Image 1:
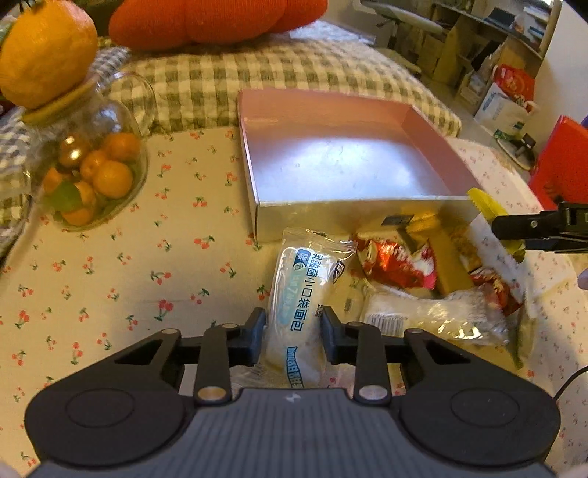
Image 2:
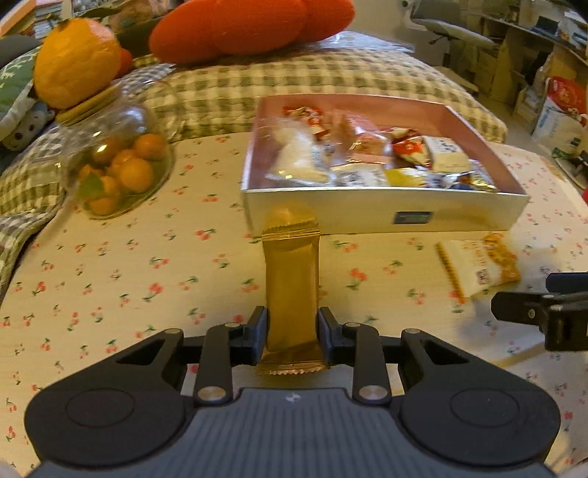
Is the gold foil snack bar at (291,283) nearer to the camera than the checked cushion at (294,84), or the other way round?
gold foil snack bar
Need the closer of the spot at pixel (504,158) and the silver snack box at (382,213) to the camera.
silver snack box at (382,213)
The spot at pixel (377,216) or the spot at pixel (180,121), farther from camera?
spot at pixel (180,121)
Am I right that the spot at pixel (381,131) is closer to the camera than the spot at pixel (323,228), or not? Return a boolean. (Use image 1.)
false
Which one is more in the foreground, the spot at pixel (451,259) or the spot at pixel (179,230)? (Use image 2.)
spot at pixel (451,259)
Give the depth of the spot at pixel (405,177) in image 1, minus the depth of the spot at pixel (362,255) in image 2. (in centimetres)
9.8
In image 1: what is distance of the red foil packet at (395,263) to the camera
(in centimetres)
19.3
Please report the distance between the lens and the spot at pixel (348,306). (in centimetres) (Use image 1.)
19.9
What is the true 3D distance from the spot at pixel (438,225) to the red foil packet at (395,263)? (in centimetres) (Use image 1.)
7.6
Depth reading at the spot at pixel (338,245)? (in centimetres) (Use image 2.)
20.3
